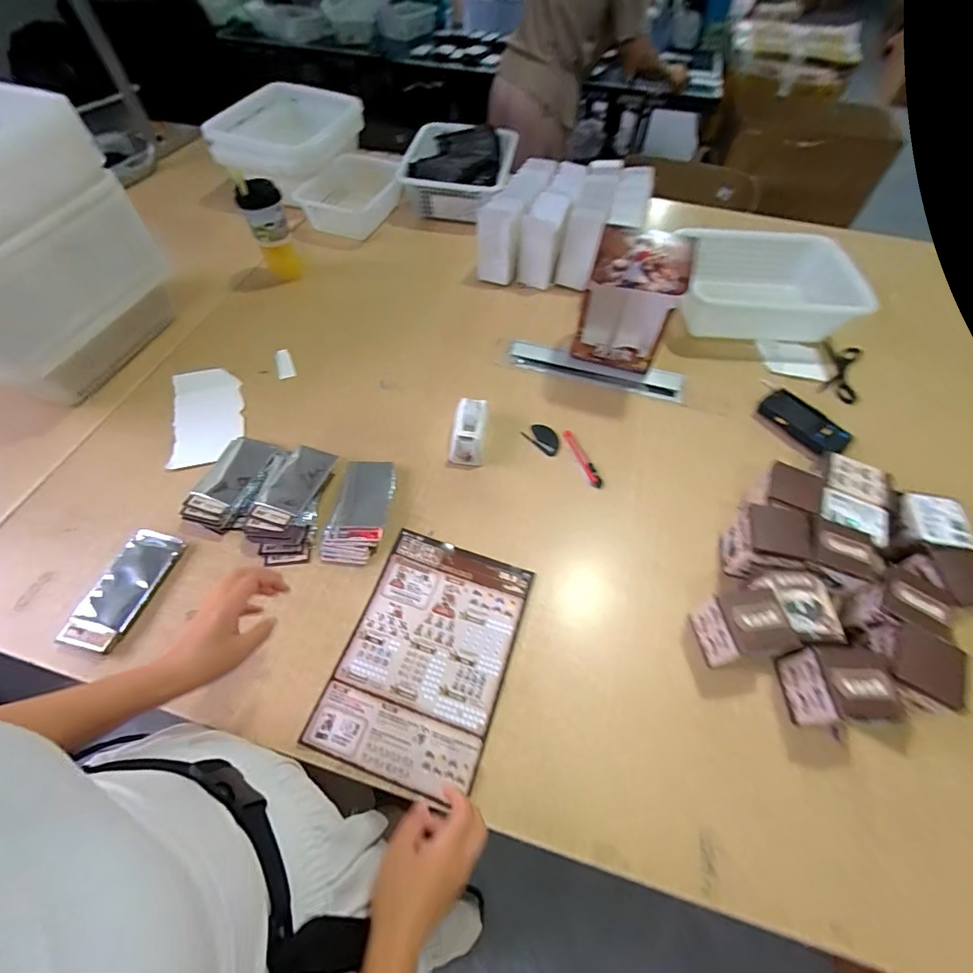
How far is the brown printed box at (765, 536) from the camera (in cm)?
62.0
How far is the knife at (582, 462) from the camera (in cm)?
75.3
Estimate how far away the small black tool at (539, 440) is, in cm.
77.5
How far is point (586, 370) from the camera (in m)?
0.855
